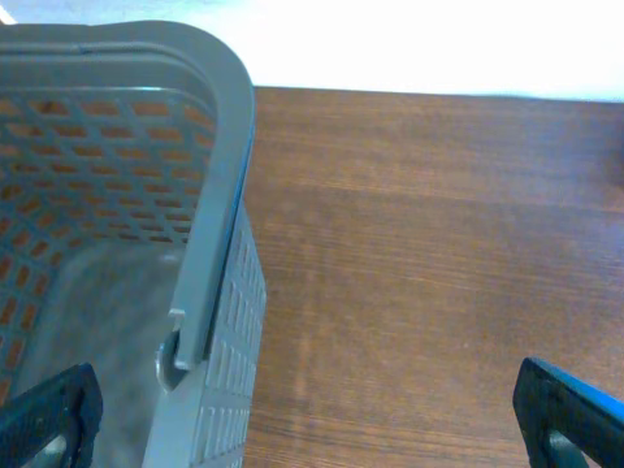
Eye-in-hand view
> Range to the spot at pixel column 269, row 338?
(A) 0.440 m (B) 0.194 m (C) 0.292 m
A
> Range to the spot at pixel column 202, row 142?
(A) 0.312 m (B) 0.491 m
A
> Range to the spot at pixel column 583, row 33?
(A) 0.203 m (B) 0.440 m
B
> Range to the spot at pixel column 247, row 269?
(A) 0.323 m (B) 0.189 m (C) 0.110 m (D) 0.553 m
A
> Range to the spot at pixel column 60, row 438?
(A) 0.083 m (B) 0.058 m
A
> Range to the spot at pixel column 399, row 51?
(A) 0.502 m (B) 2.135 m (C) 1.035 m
A
